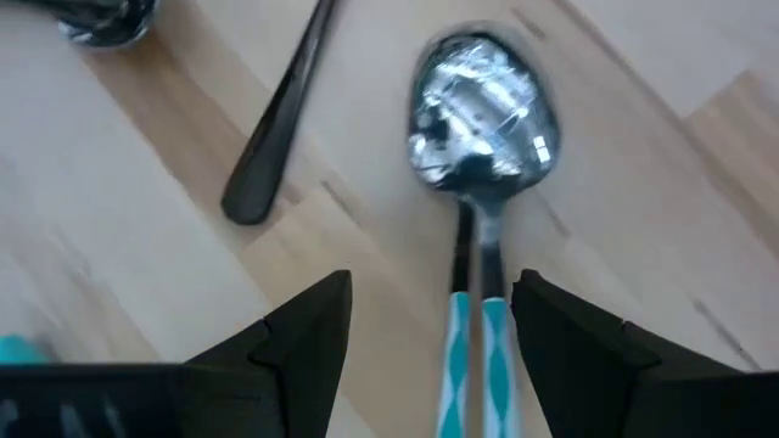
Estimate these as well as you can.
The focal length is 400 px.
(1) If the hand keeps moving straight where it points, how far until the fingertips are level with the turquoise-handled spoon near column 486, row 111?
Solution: About 0.016 meters, forward only.
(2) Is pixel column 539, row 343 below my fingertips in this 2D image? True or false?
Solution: True.
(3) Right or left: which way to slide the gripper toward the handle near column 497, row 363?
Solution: The handle near column 497, row 363? right.
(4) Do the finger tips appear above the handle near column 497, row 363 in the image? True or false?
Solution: True.
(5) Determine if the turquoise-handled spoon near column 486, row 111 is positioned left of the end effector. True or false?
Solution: false
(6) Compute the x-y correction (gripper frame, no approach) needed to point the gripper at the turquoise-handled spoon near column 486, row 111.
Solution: Move the gripper 0.014 meters right and 0.046 meters up.
